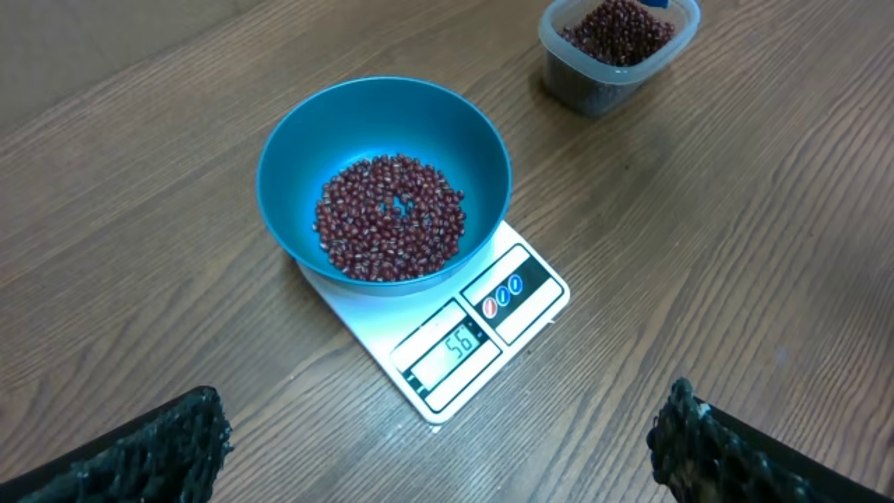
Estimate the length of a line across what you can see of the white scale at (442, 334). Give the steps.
Actual size ≈ 15.2 cm
Opposite edges: (367, 350), (508, 225)
Apparent size = √((508 - 367)² + (350 - 225)²) = 188 px
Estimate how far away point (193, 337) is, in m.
0.345
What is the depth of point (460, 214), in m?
0.354
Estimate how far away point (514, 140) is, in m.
0.450
